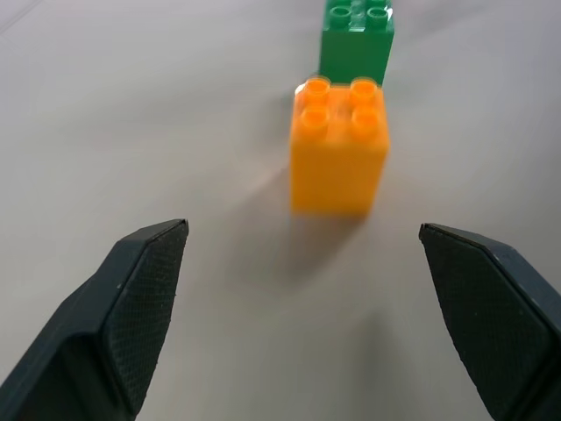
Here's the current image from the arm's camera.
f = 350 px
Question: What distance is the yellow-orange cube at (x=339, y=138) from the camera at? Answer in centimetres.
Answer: 11.3cm

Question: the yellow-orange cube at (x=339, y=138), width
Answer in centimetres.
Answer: 3.2cm

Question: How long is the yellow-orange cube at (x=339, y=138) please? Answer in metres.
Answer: 0.049m

